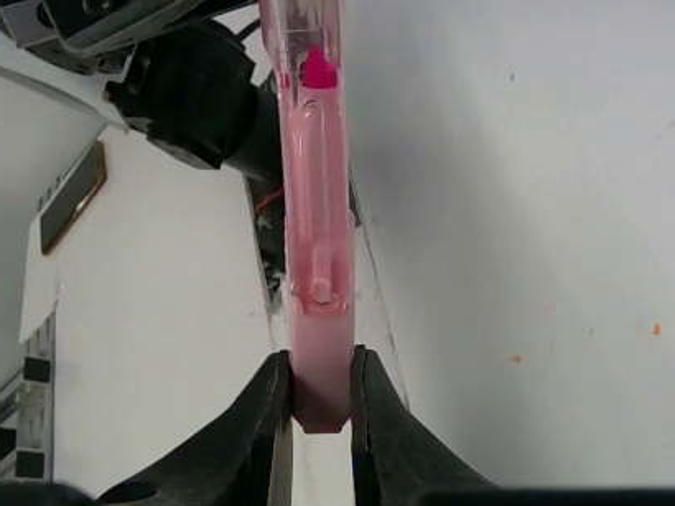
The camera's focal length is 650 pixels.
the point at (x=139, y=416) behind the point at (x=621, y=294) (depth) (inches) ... 12
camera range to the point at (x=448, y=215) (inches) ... 15
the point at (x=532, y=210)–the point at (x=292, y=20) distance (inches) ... 10
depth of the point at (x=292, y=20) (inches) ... 4
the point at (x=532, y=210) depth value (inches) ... 14
